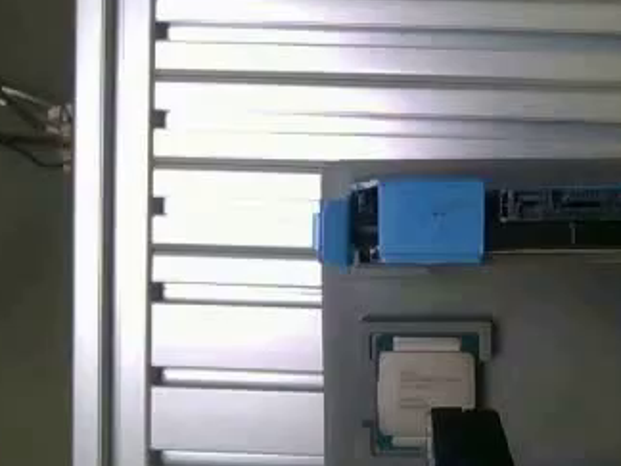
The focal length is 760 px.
Compute the depth of pixel (572, 451) in camera coordinates. Report lengths in centimeters. -> Around 33.2 centimetres.
Checking: how far is pixel (206, 211) from my camera right now in centimeters? -> The depth is 35.7 centimetres.
Estimate the camera's range to pixel (112, 22). Report lengths in centimeters. -> Roughly 35.8 centimetres from the viewpoint.
How far off is pixel (238, 129) from whoever took this picture in centimeters? -> Depth: 35.3 centimetres.
Give me the depth of pixel (612, 83). Report lengths in centimeters. -> It's roughly 32.7 centimetres from the lens.
How far away does pixel (211, 451) sit from the point where this was shot in centimeters? -> The camera is 36.4 centimetres from pixel (211, 451).
What is the true 3D distance from pixel (211, 451) to pixel (508, 152) in centimeters? -> approx 19.7 centimetres
From this vantage point, how far off is pixel (508, 152) in centimeters? -> Its depth is about 33.6 centimetres.
